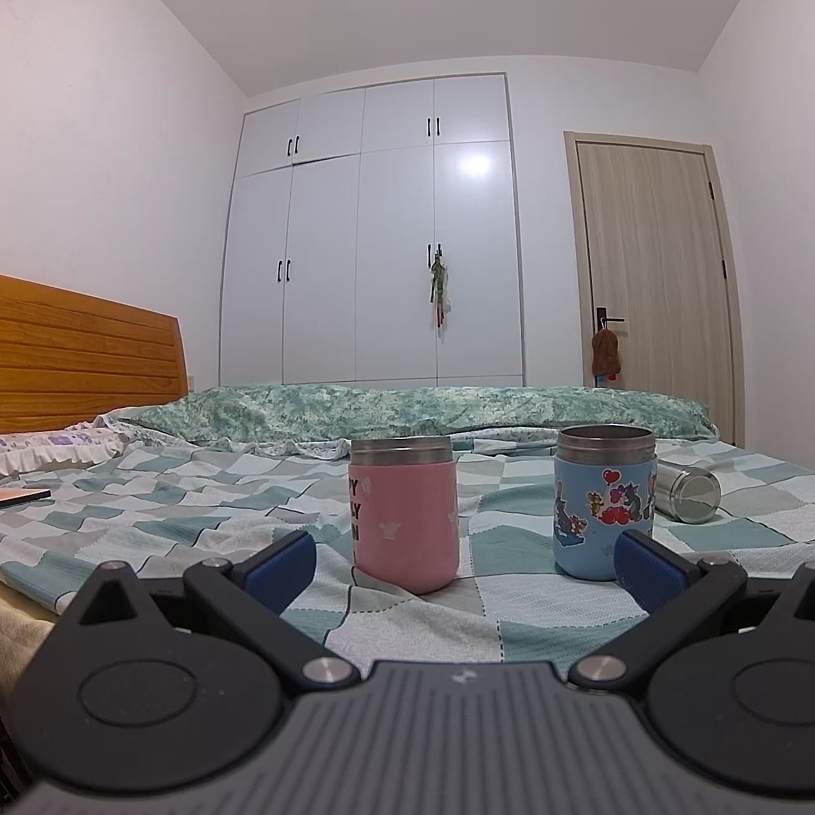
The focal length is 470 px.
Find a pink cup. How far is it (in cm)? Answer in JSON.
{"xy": [404, 514], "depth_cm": 32.4}
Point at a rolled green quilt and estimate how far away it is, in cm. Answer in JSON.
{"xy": [443, 408], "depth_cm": 121.8}
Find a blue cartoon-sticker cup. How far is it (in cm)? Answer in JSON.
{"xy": [605, 510], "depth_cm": 32.6}
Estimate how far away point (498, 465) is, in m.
0.929
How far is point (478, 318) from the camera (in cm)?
238.9
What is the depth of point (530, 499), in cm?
63.0
